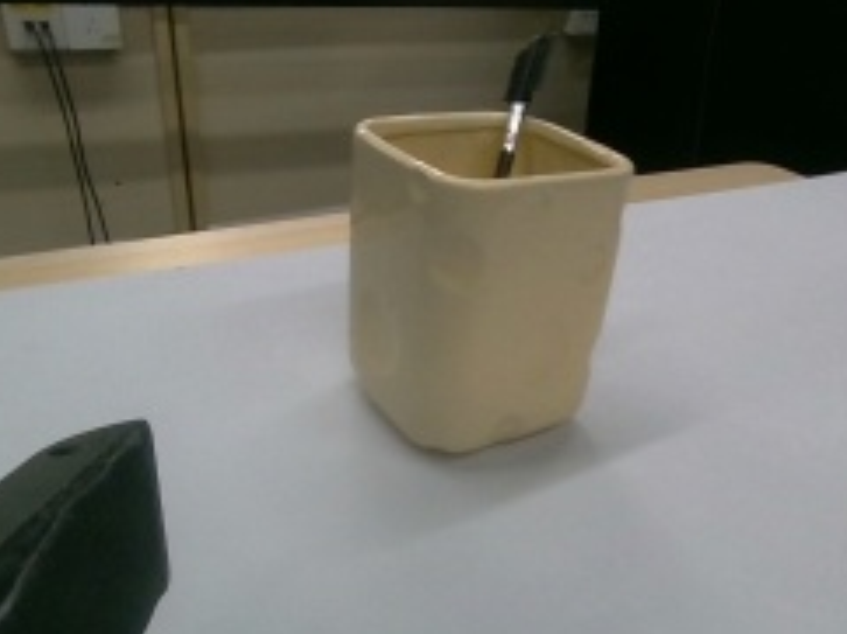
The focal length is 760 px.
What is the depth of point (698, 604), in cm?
24.1
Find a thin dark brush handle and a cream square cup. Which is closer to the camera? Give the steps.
Thin dark brush handle: at (519, 92), depth: about 30.1 cm
Cream square cup: at (484, 278), depth: about 24.5 cm
Comparison: 24.5 < 30.1
Answer: cream square cup
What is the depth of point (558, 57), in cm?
175.6
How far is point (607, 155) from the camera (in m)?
0.268
